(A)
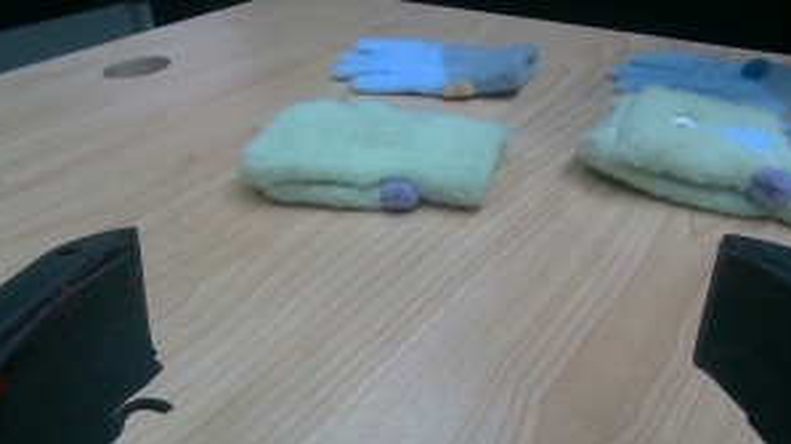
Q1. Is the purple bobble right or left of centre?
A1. right

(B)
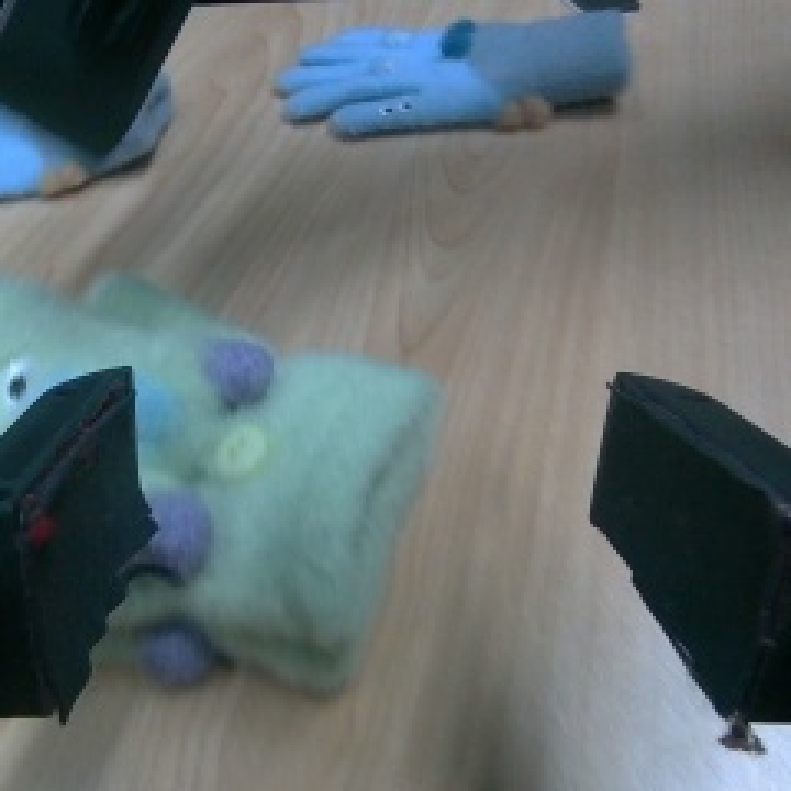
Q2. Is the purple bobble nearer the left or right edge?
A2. left

